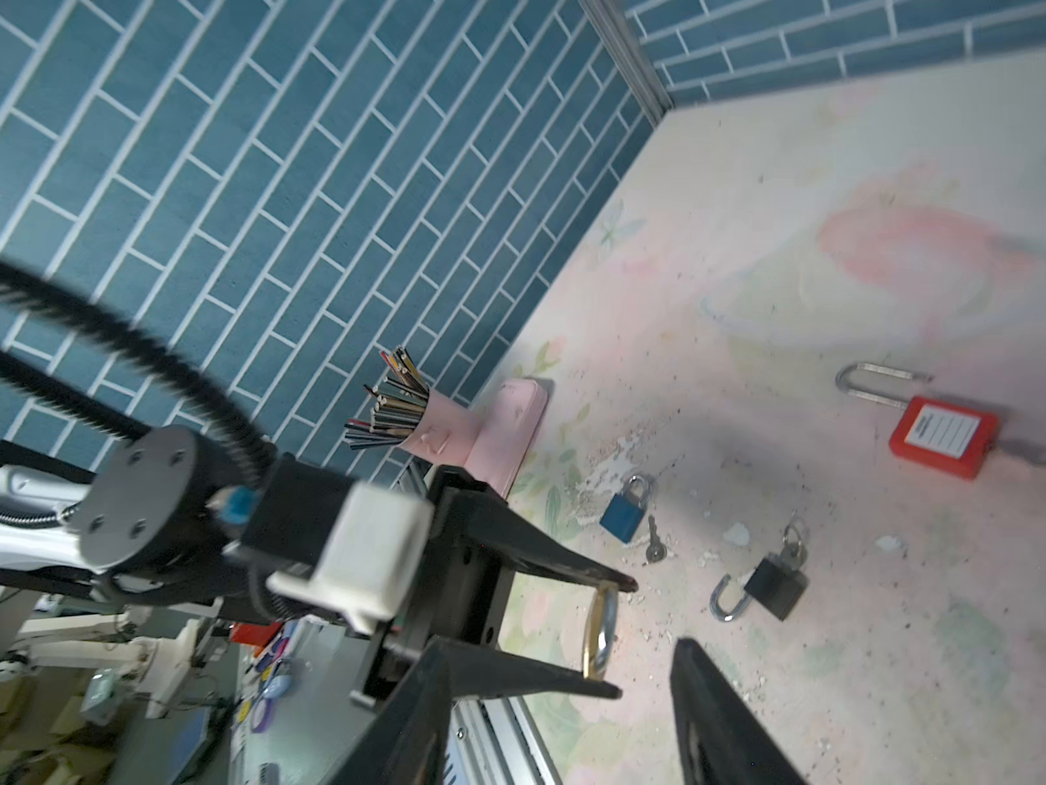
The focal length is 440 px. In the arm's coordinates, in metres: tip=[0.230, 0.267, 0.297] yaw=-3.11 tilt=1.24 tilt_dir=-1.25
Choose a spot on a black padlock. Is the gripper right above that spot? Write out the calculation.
Black padlock: at (774, 584)
Going straight down, the gripper lands at: (855, 737)
Gap right in the picture ≈ -0.017 m
Gap up in the picture ≈ 0.087 m
Picture right, in the arm's axes = (cos(yaw), sin(yaw)) = (cos(-3.11), sin(-3.11)) = (-1.000, -0.032)
Picture up, in the arm's axes = (-sin(yaw), cos(yaw)) = (0.032, -1.000)
Move = gap right × picture right + gap up × picture up = -0.017 × (-1.000, -0.032) + 0.087 × (0.032, -1.000) = (0.020, -0.086) m
Goal = tip + move = (0.230, 0.267) + (0.020, -0.086) = (0.250, 0.181) m
Length of the move = √(0.020² + (-0.086)²) = 0.088 m
Lined up (within 0.02 m)? 0.088 ≥ 0.02, so no
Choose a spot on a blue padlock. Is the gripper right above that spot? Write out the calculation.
Blue padlock: at (625, 509)
Going straight down, the gripper lands at: (855, 737)
Gap right in the picture ≈ -0.132 m
Gap up in the picture ≈ 0.180 m
Picture right, in the arm's axes = (cos(yaw), sin(yaw)) = (cos(-3.11), sin(-3.11)) = (-1.000, -0.032)
Picture up, in the arm's axes = (-sin(yaw), cos(yaw)) = (0.032, -1.000)
Move = gap right × picture right + gap up × picture up = -0.132 × (-1.000, -0.032) + 0.180 × (0.032, -1.000) = (0.138, -0.176) m
Goal = tip + move = (0.230, 0.267) + (0.138, -0.176) = (0.368, 0.091) m
Length of the move = √(0.138² + (-0.176)²) = 0.224 m
Lined up (within 0.02 m)? 0.224 ≥ 0.02, so no
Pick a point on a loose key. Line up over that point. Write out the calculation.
Loose key: at (655, 543)
Going straight down, the gripper lands at: (855, 737)
Gap right in the picture ≈ -0.111 m
Gap up in the picture ≈ 0.144 m
Picture right, in the arm's axes = (cos(yaw), sin(yaw)) = (cos(-3.11), sin(-3.11)) = (-1.000, -0.032)
Picture up, in the arm's axes = (-sin(yaw), cos(yaw)) = (0.032, -1.000)
Move = gap right × picture right + gap up × picture up = -0.111 × (-1.000, -0.032) + 0.144 × (0.032, -1.000) = (0.116, -0.140) m
Goal = tip + move = (0.230, 0.267) + (0.116, -0.140) = (0.346, 0.127) m
Length of the move = √(0.116² + (-0.140)²) = 0.182 m
Already lined up (within 0.02 m)? 0.182 ≥ 0.02, so no
